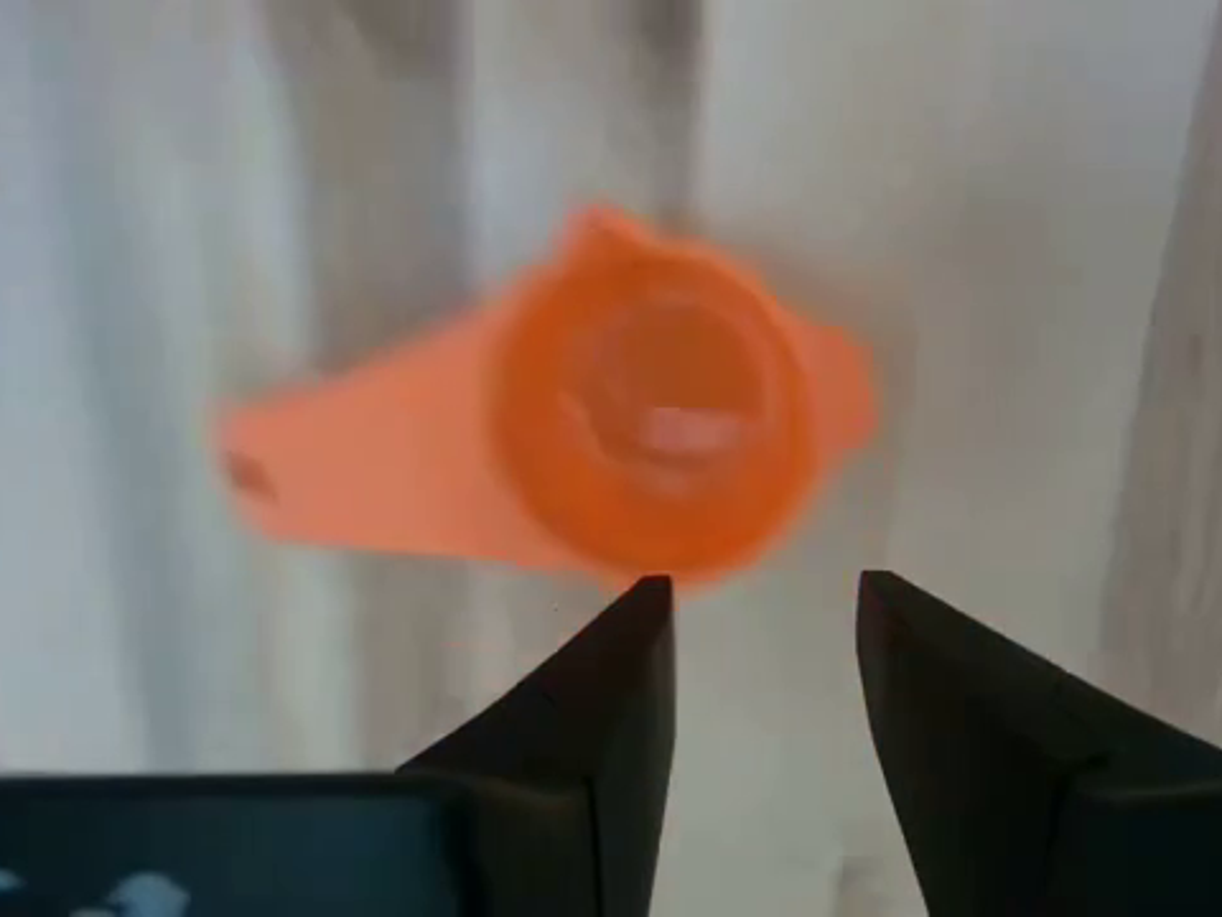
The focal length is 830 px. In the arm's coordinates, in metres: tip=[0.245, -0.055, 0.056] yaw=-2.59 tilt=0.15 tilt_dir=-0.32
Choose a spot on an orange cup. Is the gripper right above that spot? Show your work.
Orange cup: pixel (604, 434)
Spot straight below the gripper: (766, 510)
Offset right in the picture: about -0.032 m
Offset up in the picture: about 0.014 m
Picture right, in the arm's axes = (cos(yaw), sin(yaw)) = (cos(-2.59), sin(-2.59)) = (-0.852, -0.524)
Picture up, in the arm's axes = (-sin(yaw), cos(yaw)) = (0.524, -0.852)
Move = offset right * picture right + offset up * picture up = -0.032 * (-0.852, -0.524) + 0.014 * (0.524, -0.852) = (0.035, 0.005) m
New position = tip + move = (0.245, -0.055) + (0.035, 0.005) = (0.280, -0.050) m
Distance to move = sqrt(0.035^2 + 0.005^2) = 0.035 m
Lined up (within 0.02 m)? 0.035 >= 0.02, so no
